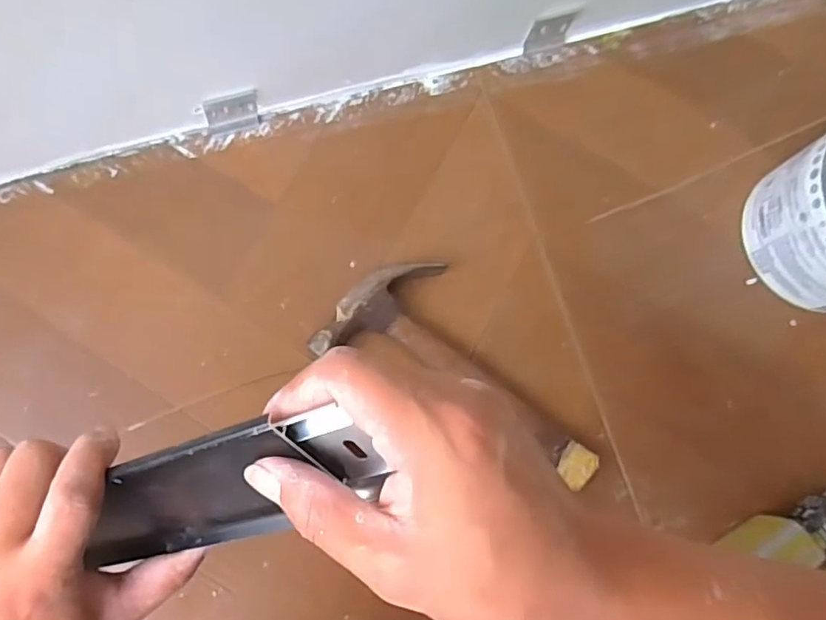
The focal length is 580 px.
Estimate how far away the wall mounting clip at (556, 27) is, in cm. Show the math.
Opposite edges: (523, 55), (582, 6)
Physical size ~ 8.3 cm
Size in the image = sqrt((582 - 523)**2 + (55 - 6)**2) = 77 px
Depth = focal length * physical size / size in the image = 580 * 8.3 / 77 = 62.5 cm
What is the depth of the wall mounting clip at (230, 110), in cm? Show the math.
Opposite edges: (205, 119), (258, 105)
Physical size ~ 5.7 cm
Size in the image = sqrt((258 - 205)**2 + (119 - 105)**2) = 55 px
Depth = focal length * physical size / size in the image = 580 * 5.7 / 55 = 60.1 cm
